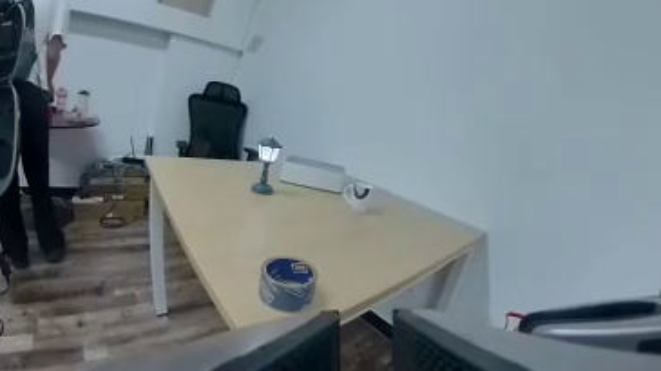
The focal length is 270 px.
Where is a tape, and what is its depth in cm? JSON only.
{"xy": [276, 295], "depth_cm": 36.8}
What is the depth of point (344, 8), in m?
1.616
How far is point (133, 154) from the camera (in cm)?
185.6
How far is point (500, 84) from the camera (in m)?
1.021
